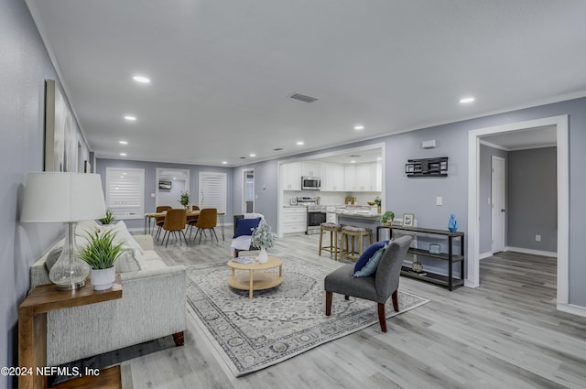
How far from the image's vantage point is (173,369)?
203 cm

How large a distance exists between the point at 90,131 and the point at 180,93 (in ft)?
10.6

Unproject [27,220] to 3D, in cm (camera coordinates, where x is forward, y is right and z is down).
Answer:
(139, -133, 13)

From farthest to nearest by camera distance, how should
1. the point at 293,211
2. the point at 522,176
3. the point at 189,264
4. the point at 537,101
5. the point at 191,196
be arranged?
the point at 191,196, the point at 293,211, the point at 522,176, the point at 189,264, the point at 537,101

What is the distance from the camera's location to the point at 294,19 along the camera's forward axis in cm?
182

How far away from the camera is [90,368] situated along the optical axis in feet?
6.68

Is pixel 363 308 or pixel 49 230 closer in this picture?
pixel 49 230

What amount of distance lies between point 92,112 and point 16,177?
3.08 m

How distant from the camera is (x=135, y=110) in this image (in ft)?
12.8

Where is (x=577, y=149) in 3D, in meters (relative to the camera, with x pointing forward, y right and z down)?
(3.04, 3.12, -0.49)

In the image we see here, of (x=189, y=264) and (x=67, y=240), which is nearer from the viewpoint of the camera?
(x=67, y=240)

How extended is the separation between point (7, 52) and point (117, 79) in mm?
1656

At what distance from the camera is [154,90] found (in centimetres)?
313

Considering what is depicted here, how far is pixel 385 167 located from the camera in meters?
5.11

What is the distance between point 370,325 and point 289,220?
19.3ft

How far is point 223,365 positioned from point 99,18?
259 centimetres

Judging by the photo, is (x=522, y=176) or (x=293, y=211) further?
(x=293, y=211)

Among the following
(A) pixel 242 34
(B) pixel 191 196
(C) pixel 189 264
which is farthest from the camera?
(B) pixel 191 196

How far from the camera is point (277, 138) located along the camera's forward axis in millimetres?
5719

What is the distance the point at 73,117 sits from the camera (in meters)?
3.89

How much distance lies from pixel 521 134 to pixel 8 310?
6.82 meters

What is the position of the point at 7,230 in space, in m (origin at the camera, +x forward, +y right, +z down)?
(1.37, -1.41, 0.18)

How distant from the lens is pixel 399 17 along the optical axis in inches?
70.7
